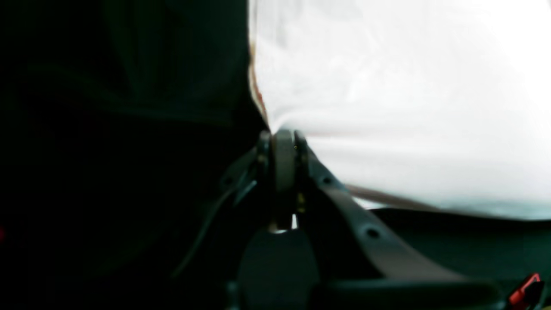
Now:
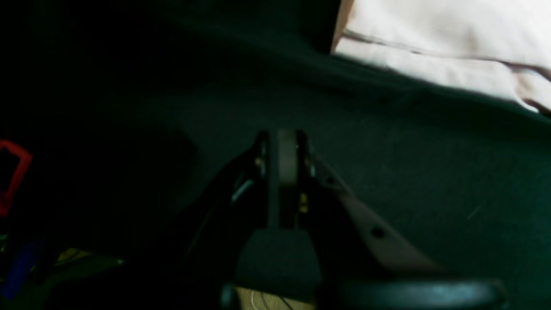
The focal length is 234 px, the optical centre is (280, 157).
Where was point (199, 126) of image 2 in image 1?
[152, 183]
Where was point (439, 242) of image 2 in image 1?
hidden
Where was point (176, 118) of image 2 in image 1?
[132, 179]
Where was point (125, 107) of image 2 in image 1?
[87, 177]
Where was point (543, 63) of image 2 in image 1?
[388, 108]
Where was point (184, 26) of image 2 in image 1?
[137, 111]
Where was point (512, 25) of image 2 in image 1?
[363, 88]
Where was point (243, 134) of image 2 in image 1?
[189, 184]
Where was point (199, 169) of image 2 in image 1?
[154, 218]
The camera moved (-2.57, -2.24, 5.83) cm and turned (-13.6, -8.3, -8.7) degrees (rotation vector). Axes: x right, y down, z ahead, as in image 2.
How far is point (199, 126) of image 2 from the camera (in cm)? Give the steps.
Match in image 1: (152, 183)
Lens distortion: small
With the camera's turn undone = (152, 183) rotated by (13.6, 8.3, 8.7) degrees = (194, 111)
Shift in y = 111 − 126 = -15 px
Pixels from centre = 111 − 157 = -46 px
Depth = (focal length × move down − pixels from centre × move ahead) ÷ shift = (234 × (-2.24) − (-46) × 5.83) ÷ (-15) = (-524.16 − (-268.18)) ÷ (-15) = -255.98 ÷ (-15) = 17.1 cm
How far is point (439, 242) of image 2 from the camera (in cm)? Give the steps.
Match in image 1: hidden, so can't triangulate
Depth ≈ 17.5 cm
